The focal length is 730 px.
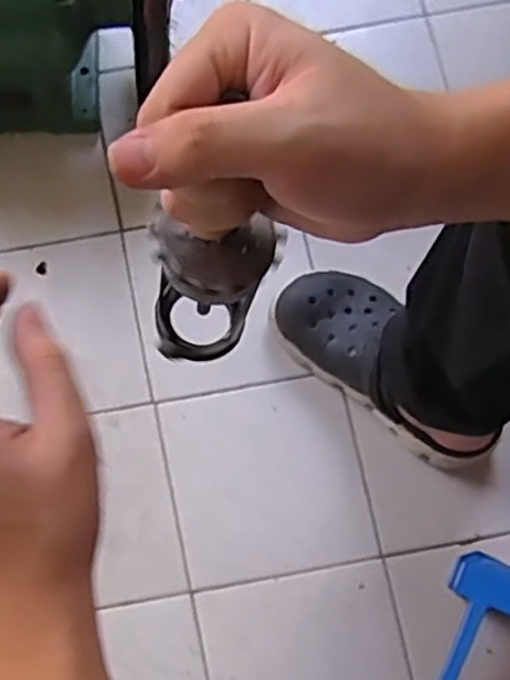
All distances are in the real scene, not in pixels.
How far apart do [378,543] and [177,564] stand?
207 millimetres

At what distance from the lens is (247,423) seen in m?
0.770

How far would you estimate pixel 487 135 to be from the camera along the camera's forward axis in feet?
0.859

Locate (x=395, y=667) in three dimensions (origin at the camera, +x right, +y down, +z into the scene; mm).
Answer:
(136, 326, 724)

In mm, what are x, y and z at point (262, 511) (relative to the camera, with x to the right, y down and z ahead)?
(5, 179, 750)

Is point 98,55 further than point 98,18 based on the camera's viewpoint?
Yes

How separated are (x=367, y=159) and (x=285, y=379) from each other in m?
0.567

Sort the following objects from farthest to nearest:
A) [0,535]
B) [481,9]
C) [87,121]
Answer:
1. [481,9]
2. [87,121]
3. [0,535]

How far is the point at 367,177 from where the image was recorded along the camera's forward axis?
0.789ft

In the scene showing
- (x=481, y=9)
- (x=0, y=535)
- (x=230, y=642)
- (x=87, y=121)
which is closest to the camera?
(x=0, y=535)

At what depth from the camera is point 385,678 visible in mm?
722

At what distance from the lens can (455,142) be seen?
0.844 ft

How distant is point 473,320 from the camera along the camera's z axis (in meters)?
0.556

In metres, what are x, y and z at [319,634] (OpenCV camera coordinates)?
(0.063, 0.298, 0.730)

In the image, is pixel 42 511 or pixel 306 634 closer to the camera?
pixel 42 511

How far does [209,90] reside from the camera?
0.773 ft

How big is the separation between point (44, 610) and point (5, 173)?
687mm

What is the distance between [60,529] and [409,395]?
0.474m

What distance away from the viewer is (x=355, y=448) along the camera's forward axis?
31.20 inches

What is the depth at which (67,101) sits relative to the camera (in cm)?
81.3

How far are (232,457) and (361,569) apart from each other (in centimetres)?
17.2

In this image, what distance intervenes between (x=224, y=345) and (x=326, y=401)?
0.407 metres

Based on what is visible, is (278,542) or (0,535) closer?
(0,535)
